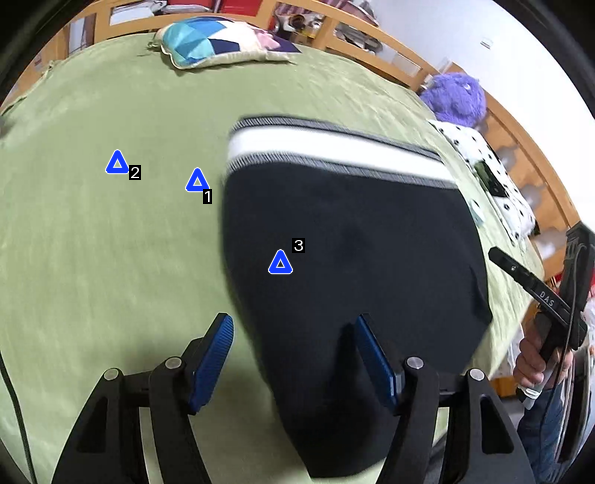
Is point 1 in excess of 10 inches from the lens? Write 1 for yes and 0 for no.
0
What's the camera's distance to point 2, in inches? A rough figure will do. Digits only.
7
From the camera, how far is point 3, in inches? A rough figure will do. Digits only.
5
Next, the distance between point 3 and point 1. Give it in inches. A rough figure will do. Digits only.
6
